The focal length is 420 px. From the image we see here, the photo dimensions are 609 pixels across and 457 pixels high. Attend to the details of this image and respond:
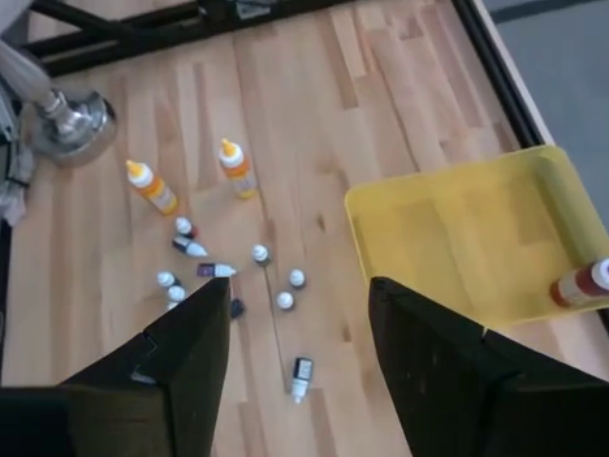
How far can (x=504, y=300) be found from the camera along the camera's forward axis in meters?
0.510

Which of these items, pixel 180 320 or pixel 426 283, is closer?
pixel 180 320

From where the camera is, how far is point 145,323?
0.526m

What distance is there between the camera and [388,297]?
0.328 feet

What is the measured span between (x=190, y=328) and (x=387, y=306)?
0.156 feet

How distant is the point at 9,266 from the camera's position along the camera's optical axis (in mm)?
568

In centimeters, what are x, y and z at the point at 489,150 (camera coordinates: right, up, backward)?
(24.3, 10.3, -58.1)

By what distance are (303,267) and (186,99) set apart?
33.2cm

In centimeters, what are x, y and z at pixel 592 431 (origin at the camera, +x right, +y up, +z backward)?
(3.1, -2.2, -4.9)

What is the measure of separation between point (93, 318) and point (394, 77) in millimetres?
543

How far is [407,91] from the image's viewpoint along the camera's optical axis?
0.626 meters

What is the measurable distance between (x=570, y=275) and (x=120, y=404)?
52.1cm

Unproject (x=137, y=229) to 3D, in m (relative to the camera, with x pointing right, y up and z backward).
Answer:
(-0.235, -0.002, -0.576)

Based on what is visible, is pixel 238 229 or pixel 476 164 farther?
pixel 238 229

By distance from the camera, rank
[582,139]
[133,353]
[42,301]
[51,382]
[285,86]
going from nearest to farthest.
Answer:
[133,353]
[51,382]
[42,301]
[285,86]
[582,139]

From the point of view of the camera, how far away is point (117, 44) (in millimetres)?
687

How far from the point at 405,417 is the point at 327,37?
67.9 cm

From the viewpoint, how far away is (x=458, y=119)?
602 millimetres

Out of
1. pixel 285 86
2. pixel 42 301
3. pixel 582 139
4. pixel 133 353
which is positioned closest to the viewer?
pixel 133 353

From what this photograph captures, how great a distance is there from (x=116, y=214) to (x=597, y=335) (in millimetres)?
614

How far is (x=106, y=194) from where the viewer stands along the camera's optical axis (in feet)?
1.970

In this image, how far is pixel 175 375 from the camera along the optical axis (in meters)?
0.059

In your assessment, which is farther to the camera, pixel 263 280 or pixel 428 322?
pixel 263 280
